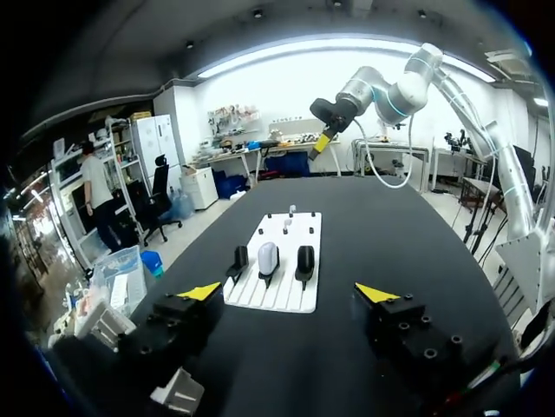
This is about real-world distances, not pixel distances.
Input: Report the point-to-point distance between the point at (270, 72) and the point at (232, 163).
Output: The point at (270, 72) and the point at (232, 163) are 194 cm apart.
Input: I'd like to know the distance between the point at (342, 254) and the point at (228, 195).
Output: As the crow flies, the point at (342, 254) to the point at (228, 195) is 299 cm.
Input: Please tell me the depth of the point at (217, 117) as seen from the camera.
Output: The point at (217, 117) is at a depth of 314 cm.
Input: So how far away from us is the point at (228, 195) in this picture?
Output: The point at (228, 195) is at a depth of 305 cm.
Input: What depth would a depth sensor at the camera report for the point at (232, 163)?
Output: The distance between the lens and the point at (232, 163) is 333 cm.
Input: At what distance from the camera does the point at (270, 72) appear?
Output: Measured from the camera, the point at (270, 72) is 255 cm away.
